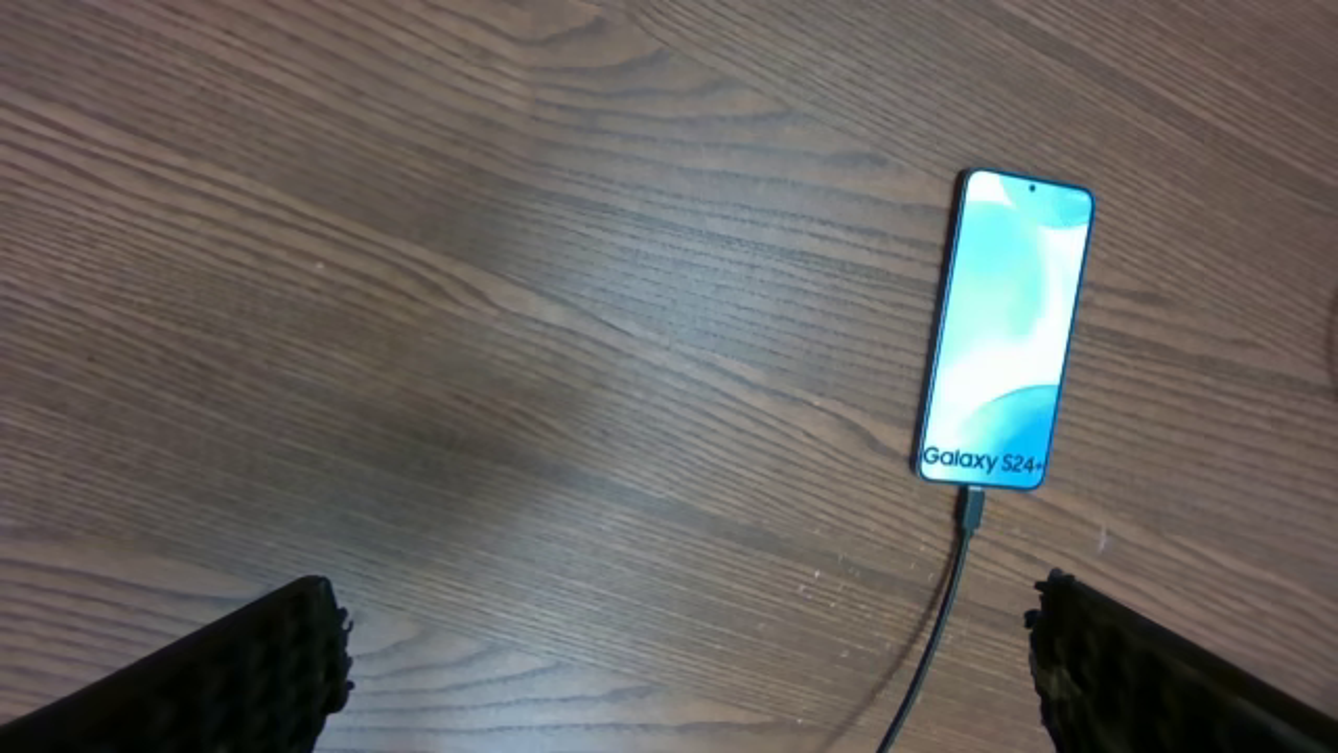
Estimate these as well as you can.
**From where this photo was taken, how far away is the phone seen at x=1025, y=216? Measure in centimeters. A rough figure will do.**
34

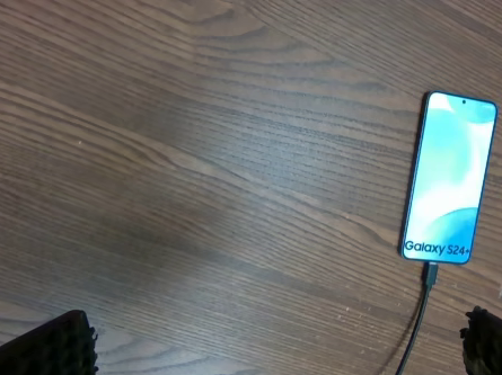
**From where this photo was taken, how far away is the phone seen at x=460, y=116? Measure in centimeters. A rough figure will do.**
34

